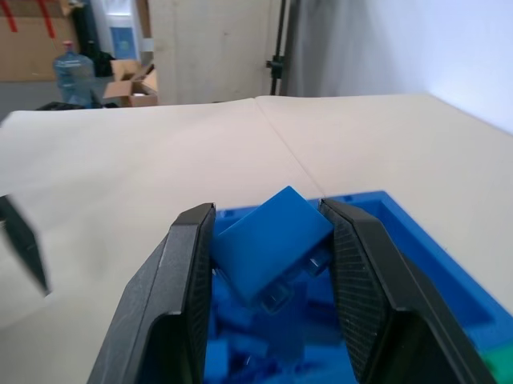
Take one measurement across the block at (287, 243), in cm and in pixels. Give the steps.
Real size ≈ 3.2 cm
Edge pixels: (229, 283), (325, 219)
Size in pixels = √((325 − 229)² + (283 − 219)²) = 115 px
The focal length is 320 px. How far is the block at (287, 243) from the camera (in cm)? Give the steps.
Depth = focal length × real size ÷ size in pixels = 320 × 3.2 ÷ 115 = 8.9 cm
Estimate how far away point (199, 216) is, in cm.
8.6
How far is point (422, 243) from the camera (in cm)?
22.0
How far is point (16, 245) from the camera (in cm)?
19.7
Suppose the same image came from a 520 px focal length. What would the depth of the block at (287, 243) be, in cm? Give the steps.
Depth = focal length × real size ÷ size in pixels = 520 × 3.2 ÷ 115 = 14.5 cm
